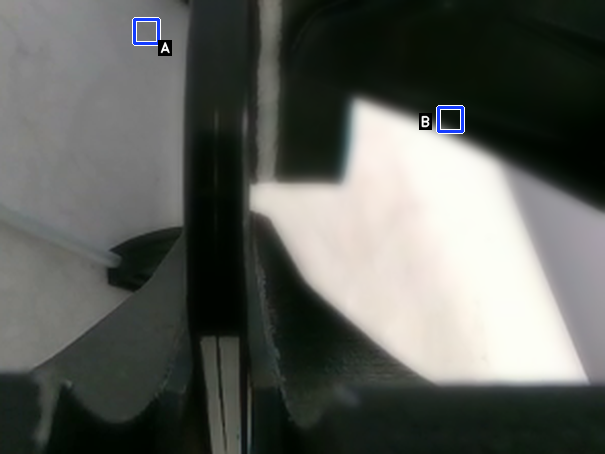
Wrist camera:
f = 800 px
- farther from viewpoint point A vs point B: point A
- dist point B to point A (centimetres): 21.9
